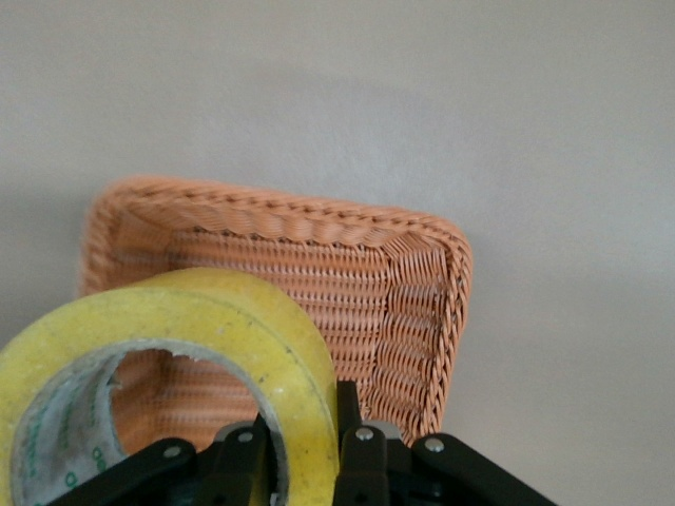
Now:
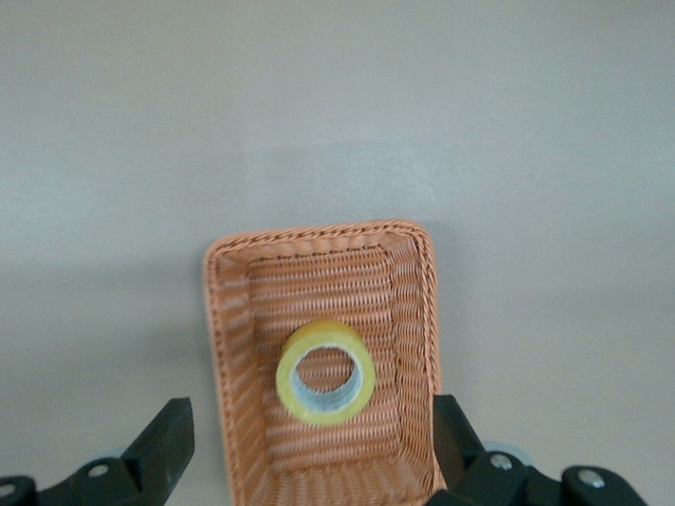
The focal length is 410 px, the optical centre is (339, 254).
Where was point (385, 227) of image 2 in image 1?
[410, 223]
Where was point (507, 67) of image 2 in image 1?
[611, 39]
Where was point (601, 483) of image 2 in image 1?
on the gripper
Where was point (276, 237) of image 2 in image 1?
[228, 198]
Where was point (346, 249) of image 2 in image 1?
[332, 243]
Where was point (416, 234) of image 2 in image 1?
[453, 245]
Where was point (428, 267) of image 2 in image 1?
[458, 298]
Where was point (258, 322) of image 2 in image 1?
hidden
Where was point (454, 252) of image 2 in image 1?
[480, 280]
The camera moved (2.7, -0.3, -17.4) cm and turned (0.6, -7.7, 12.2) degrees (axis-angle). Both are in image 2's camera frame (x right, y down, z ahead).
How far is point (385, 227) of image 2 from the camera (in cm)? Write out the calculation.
In image 1: (410, 223)
Lens distortion: small
With the camera's turn undone = (410, 223) rotated by (-0.6, 7.7, -12.2) degrees = (460, 206)
Parallax in x = 460 - 385 = 75 px
Pixels from centre = 460 - 339 = 121 px
Depth = (focal length * move right - pixels from centre * move ahead) / parallax = (410 * 2.7 - 121 * (-17.4)) / 75 = (1107 - (-2105.4)) / 75 = 3212.4 / 75 = 42.8 cm
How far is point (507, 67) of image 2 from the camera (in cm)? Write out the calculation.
In image 1: (611, 39)
Lens distortion: small
With the camera's turn undone = (611, 39) rotated by (-0.6, 7.7, -12.2) degrees = (637, -40)
Parallax in x = 637 - 507 = 130 px
Pixels from centre = 637 - 339 = 298 px
Depth = (focal length * move right - pixels from centre * move ahead) / parallax = (410 * 2.7 - 298 * (-17.4)) / 130 = (1107 - (-5185.2)) / 130 = 6292.2 / 130 = 48.4 cm
